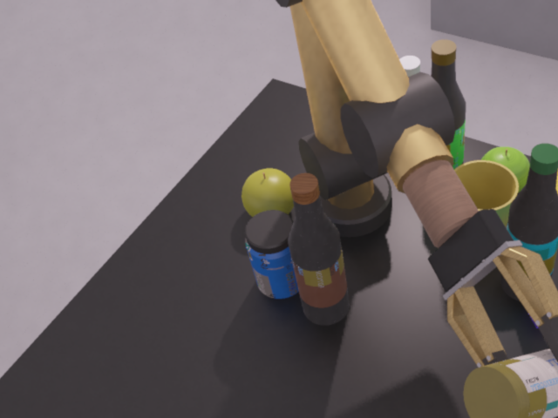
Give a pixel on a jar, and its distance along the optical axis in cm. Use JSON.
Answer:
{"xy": [271, 253], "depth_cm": 91.1}

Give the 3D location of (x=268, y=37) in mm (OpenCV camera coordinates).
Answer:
(-36, -621, 2724)

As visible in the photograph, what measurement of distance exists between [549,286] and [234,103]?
191.5 centimetres

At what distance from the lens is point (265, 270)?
0.935m

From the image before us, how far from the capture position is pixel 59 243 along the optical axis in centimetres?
220.8

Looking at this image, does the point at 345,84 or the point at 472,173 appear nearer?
the point at 345,84

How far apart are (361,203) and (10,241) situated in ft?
4.996

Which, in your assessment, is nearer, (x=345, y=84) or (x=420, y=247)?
(x=345, y=84)

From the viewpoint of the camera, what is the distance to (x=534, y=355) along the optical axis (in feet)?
2.215

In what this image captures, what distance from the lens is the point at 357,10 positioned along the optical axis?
0.781 m

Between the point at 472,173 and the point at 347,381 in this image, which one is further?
the point at 472,173

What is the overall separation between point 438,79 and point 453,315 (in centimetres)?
31.9

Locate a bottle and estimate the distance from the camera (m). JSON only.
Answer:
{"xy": [538, 210], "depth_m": 0.809}

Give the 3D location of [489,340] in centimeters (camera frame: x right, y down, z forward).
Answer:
(20.8, 12.9, 73.6)

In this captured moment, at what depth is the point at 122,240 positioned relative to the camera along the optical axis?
2.178 metres

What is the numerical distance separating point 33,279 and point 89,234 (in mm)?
199

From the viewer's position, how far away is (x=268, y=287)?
0.964 metres

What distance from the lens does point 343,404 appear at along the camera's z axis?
87.3 cm

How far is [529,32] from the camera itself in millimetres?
2394
